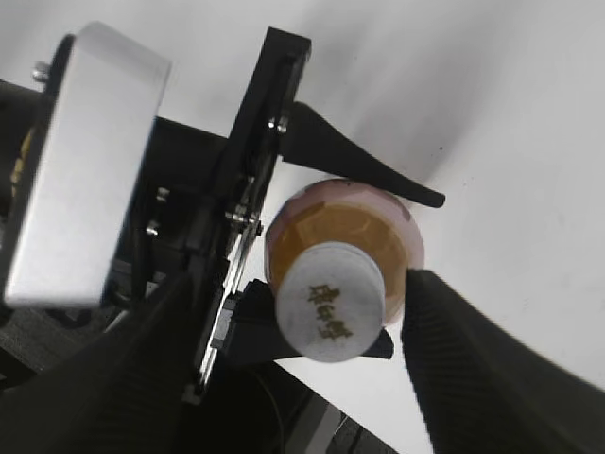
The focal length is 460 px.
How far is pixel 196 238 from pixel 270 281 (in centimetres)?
3.3

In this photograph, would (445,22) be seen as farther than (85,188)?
Yes

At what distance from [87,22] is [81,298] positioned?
0.308 metres

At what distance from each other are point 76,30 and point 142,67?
29.5 cm

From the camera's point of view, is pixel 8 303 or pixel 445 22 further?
pixel 445 22

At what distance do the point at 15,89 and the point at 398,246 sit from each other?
168 mm

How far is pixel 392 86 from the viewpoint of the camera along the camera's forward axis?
0.320 meters

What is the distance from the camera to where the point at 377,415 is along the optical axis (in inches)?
13.89

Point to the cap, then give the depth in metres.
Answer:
(328,301), 0.123 metres

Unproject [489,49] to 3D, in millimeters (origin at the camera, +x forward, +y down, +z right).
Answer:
(306, -105, 121)

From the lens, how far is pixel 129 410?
79 millimetres

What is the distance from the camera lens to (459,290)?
330 mm

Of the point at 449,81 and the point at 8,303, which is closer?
the point at 8,303

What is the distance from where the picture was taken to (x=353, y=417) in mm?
357

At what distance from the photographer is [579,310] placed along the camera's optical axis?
31.7 cm

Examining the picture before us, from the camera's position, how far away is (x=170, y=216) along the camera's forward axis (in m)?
0.162

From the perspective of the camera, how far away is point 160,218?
0.162 metres

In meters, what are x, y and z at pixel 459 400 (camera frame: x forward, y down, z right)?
(0.086, 0.035, 0.028)
